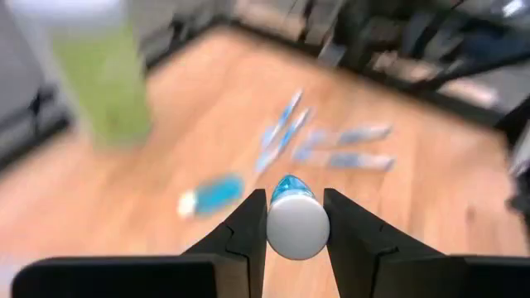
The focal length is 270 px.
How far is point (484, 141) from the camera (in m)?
0.557
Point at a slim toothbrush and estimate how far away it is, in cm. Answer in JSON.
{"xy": [273, 132], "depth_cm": 48.1}
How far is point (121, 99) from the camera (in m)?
0.347
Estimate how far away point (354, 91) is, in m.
0.599
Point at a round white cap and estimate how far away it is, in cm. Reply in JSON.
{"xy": [296, 218], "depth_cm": 9.2}
